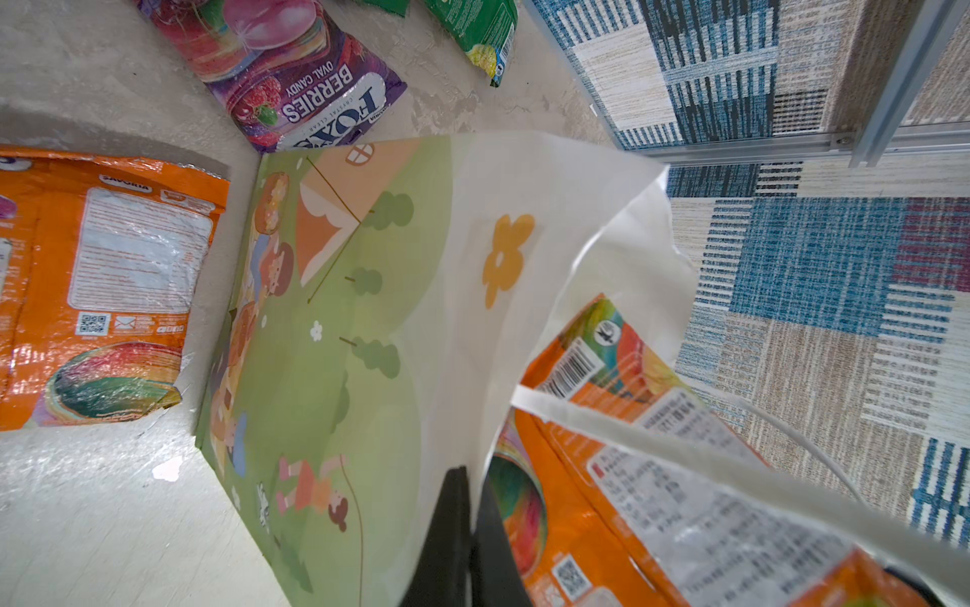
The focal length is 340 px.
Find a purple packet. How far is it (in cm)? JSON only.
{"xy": [304, 89], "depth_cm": 22.5}
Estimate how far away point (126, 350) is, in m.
0.196
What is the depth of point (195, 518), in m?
0.266
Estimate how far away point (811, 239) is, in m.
0.604
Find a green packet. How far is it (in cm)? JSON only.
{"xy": [480, 22], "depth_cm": 35.7}
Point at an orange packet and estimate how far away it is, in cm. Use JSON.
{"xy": [106, 224], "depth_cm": 18.4}
